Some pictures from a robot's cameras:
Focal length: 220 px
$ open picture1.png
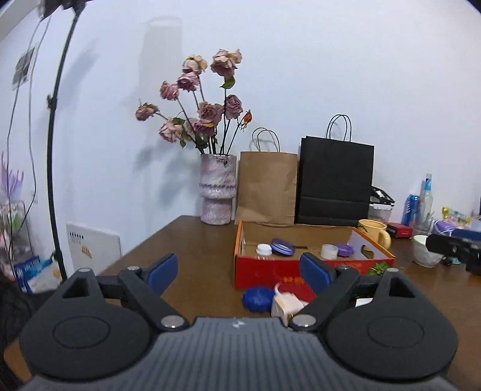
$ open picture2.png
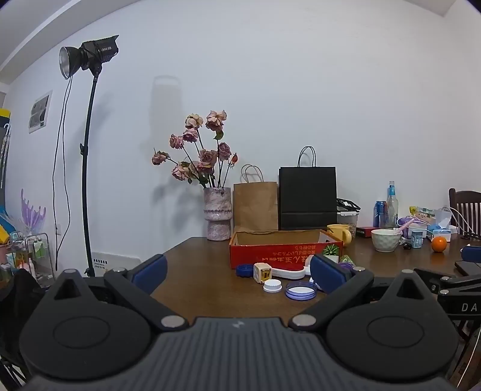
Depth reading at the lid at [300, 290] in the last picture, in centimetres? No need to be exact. 42 centimeters.
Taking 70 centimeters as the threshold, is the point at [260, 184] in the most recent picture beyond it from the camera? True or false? True.
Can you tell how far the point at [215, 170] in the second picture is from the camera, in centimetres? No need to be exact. 109 centimeters.
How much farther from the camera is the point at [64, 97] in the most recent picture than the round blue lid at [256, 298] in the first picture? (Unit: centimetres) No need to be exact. 92 centimeters.
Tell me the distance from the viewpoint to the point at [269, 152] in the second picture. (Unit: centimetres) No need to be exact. 107 centimeters.
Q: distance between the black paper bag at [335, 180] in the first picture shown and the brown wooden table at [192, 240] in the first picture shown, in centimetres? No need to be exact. 49 centimeters.
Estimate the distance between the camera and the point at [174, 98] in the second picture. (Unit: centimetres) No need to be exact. 113 centimeters.
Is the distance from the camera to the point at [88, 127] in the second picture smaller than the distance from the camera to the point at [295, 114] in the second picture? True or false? True.
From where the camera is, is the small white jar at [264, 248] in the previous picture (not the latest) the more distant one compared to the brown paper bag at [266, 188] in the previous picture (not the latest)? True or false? False.
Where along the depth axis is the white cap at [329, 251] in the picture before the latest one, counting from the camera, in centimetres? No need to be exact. 53 centimeters.
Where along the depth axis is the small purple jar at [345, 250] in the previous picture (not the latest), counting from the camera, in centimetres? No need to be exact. 55 centimeters.
